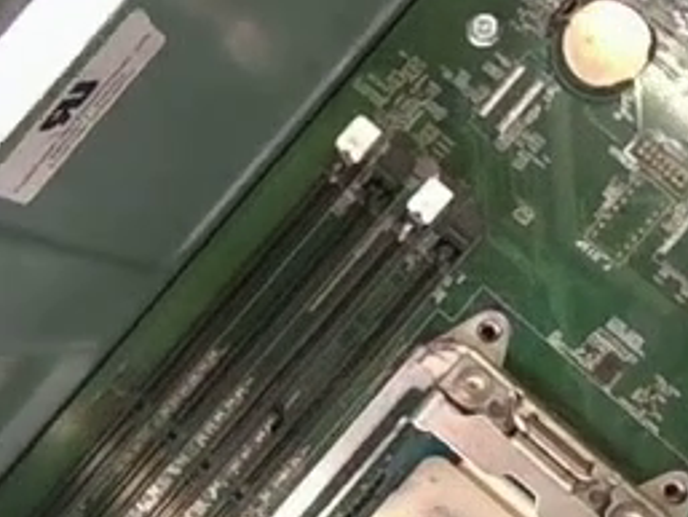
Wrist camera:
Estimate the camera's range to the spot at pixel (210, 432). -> Looks like 0.244 meters.
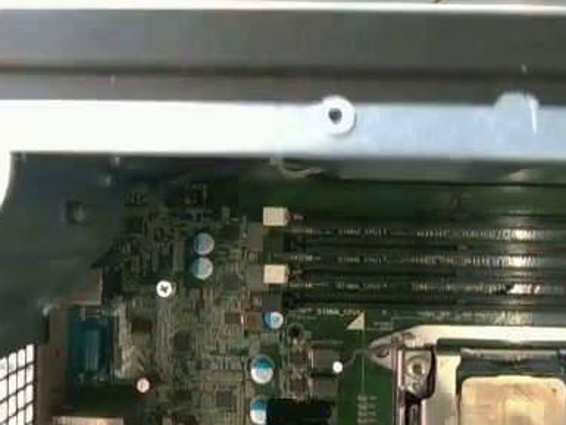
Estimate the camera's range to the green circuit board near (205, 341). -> Looks like 0.221 meters.
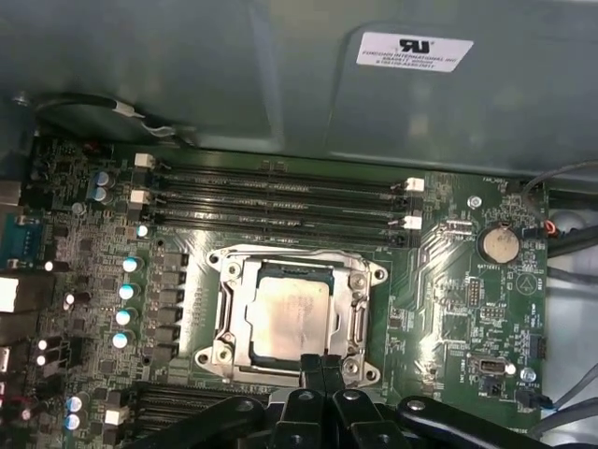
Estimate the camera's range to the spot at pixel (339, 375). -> Looks like 0.134 meters.
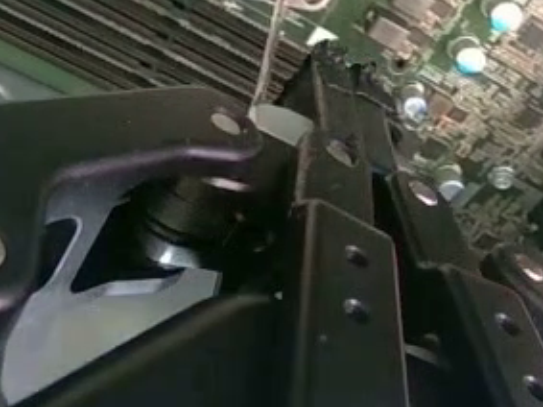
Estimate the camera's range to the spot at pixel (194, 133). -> Looks like 0.104 meters.
